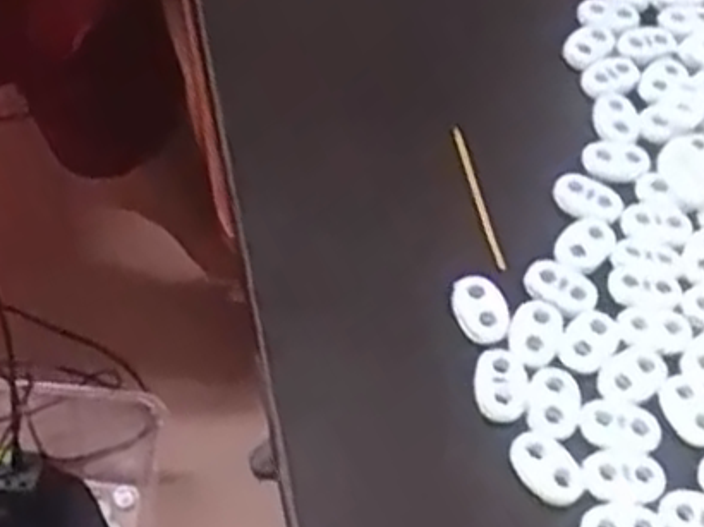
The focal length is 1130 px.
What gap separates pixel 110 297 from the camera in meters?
1.18

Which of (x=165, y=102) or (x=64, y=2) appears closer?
(x=64, y=2)

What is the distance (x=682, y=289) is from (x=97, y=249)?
32.21 inches

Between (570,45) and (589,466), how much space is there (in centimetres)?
16.9

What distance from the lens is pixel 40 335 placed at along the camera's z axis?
48.14 inches

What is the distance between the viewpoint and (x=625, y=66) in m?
0.42

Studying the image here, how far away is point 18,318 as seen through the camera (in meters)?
1.19

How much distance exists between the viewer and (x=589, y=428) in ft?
1.10

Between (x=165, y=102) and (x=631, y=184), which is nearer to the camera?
(x=631, y=184)

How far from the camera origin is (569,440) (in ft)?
1.09

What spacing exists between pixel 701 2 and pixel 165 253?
0.76 meters

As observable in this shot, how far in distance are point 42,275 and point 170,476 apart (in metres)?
0.24

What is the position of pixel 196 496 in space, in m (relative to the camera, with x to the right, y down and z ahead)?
(-0.146, 0.220, 1.063)

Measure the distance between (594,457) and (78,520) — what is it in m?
0.80

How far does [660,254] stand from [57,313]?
0.92 metres

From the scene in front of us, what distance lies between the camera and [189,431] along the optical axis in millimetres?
1073

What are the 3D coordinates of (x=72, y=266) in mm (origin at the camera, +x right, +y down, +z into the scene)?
(-281, 4, 1121)

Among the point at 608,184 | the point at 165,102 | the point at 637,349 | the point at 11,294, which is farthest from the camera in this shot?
the point at 11,294

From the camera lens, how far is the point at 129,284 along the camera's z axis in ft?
3.82

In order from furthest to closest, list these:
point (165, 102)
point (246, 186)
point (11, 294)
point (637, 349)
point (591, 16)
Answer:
point (11, 294) > point (165, 102) > point (246, 186) > point (591, 16) > point (637, 349)

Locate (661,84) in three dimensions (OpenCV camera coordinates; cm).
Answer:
(11.1, -6.4, 41.8)

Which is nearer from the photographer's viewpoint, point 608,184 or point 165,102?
point 608,184

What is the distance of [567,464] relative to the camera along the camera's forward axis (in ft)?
1.07
